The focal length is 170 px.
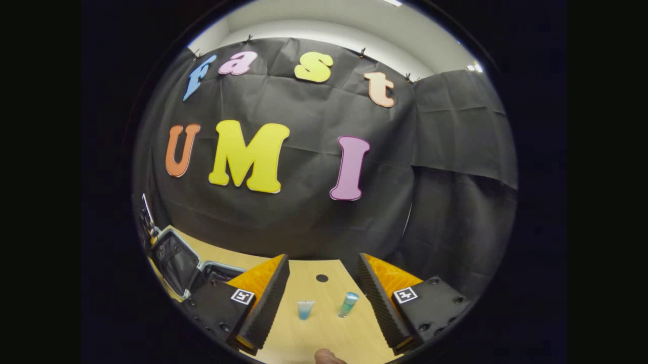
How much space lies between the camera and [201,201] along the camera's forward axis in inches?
24.74

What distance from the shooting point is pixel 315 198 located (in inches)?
29.06

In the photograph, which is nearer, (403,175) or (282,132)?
(282,132)

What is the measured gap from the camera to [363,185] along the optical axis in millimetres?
790

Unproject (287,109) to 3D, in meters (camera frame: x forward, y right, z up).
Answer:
(0.634, -0.155, 0.440)

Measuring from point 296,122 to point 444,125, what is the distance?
0.78 meters

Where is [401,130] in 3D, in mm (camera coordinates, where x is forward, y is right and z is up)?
(808, 454, 437)

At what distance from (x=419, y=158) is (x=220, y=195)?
1.05 meters

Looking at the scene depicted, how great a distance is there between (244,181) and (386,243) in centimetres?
85.2

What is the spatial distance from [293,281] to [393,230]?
0.64 metres

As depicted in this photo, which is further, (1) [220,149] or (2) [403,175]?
(2) [403,175]

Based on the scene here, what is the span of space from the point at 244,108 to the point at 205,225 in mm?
653

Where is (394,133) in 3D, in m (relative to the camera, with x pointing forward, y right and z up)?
(0.785, 0.389, 0.392)

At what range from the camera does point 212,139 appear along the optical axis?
58.8cm

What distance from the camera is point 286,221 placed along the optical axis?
731 mm

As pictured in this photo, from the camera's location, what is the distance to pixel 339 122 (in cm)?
69.8

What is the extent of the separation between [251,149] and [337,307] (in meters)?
0.81

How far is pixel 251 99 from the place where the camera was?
0.59 metres

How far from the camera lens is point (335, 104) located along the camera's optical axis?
675 millimetres

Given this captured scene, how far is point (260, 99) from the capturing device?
59.8 cm
